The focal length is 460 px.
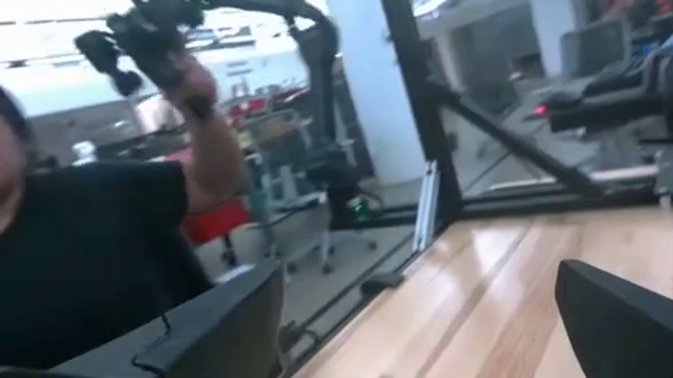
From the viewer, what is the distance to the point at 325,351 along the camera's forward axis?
19.23 inches

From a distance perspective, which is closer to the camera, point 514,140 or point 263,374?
point 263,374

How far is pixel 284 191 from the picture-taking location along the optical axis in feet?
10.838

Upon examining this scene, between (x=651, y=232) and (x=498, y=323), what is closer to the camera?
(x=498, y=323)

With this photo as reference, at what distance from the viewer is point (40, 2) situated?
3.217 m

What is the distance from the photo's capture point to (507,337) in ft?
1.315

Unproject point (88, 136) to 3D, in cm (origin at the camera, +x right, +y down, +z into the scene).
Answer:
(-168.2, -35.9, 327.2)

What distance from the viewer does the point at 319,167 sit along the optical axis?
0.894 meters

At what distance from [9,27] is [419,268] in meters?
3.565

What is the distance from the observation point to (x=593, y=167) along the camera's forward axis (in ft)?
2.135

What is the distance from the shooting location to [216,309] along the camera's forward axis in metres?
0.079

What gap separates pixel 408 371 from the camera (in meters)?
0.405

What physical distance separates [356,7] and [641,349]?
362.0 centimetres

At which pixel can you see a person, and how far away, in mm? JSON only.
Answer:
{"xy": [40, 253], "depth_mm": 552}

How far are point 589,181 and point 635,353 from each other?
612 mm

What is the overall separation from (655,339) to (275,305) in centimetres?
7.1

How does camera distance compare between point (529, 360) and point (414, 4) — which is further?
point (414, 4)

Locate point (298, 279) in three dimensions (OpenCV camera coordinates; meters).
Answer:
(-0.238, 0.582, 2.950)
